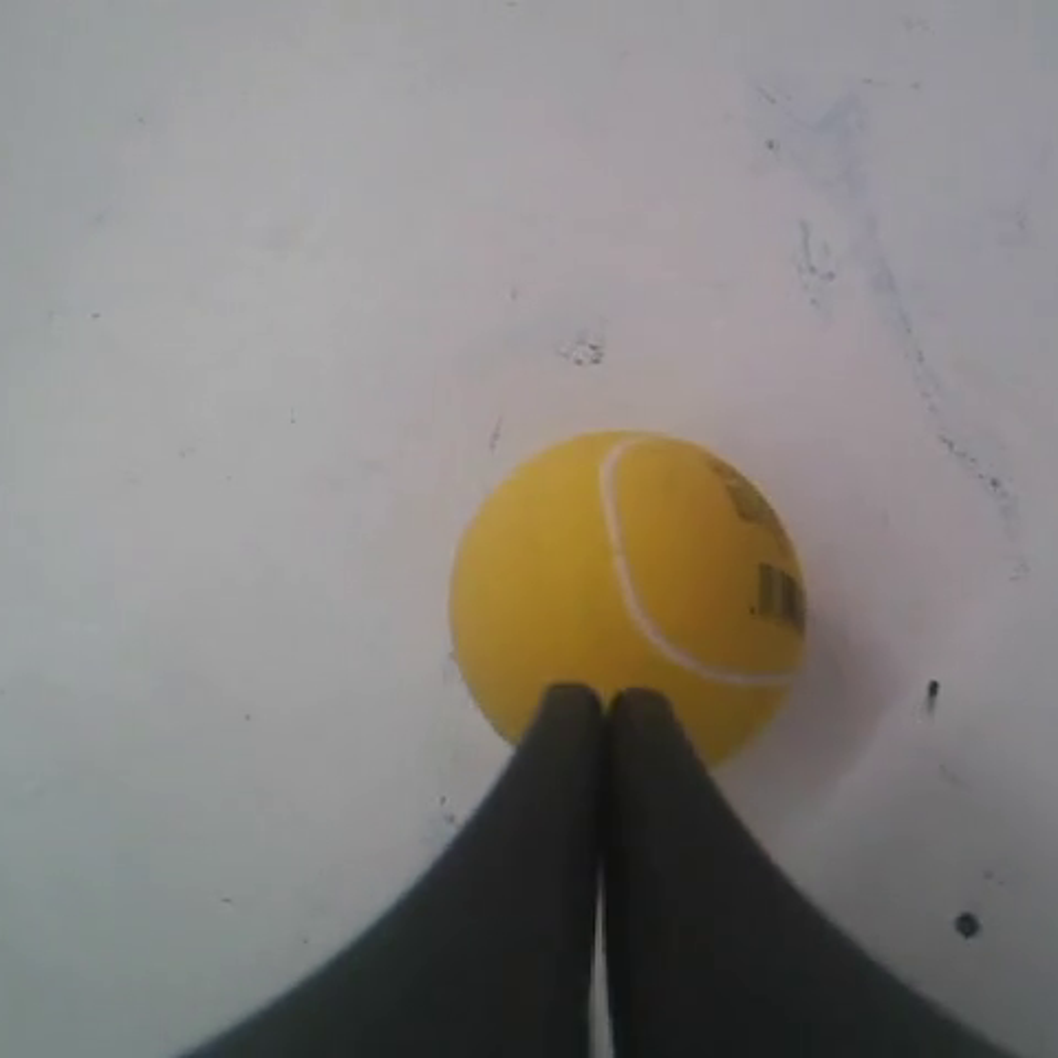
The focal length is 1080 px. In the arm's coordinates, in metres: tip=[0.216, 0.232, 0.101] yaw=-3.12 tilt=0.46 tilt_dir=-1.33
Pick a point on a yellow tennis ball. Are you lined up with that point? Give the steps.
Yellow tennis ball: pixel (624, 563)
Going straight down, the gripper lands at: (644, 691)
Gap right in the picture ~ 0.000 m
Gap up in the picture ~ 0.024 m
Picture right, in the arm's axes = (cos(yaw), sin(yaw)) = (cos(-3.12), sin(-3.12)) = (-1.000, -0.022)
Picture up, in the arm's axes = (-sin(yaw), cos(yaw)) = (0.022, -1.000)
Move = gap right * picture right + gap up * picture up = 0.000 * (-1.000, -0.022) + 0.024 * (0.022, -1.000) = (0.001, -0.024) m
New position = tip + move = (0.216, 0.232) + (0.001, -0.024) = (0.217, 0.208) m
Length of the move = sqrt(0.001**2 + (-0.024)**2) = 0.024 m
Lined up (within 0.02 m)? 0.024 >= 0.02, so no
